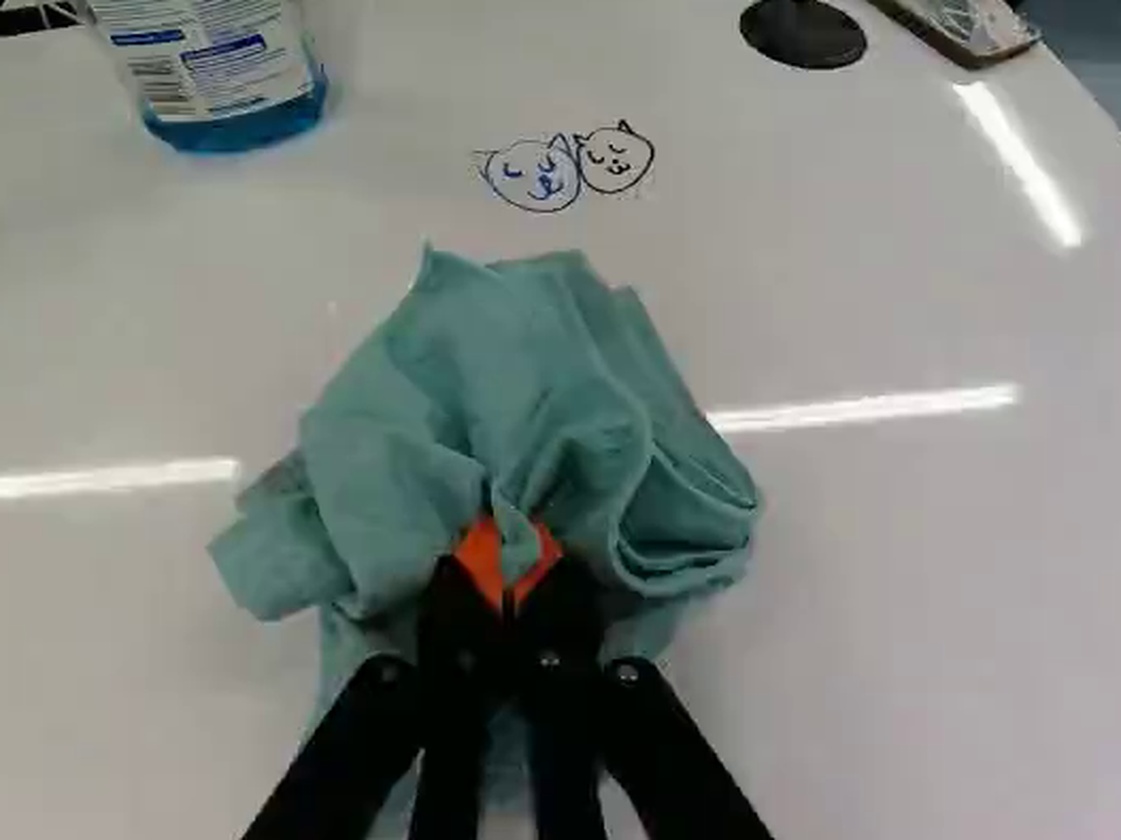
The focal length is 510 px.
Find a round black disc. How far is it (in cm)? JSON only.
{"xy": [798, 32], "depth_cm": 35.9}
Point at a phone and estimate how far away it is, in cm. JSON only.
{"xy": [956, 11], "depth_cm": 35.6}
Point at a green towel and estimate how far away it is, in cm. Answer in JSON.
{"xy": [520, 394], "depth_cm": 15.2}
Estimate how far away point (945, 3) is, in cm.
36.0
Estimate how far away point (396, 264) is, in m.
0.28
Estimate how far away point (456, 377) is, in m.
0.16
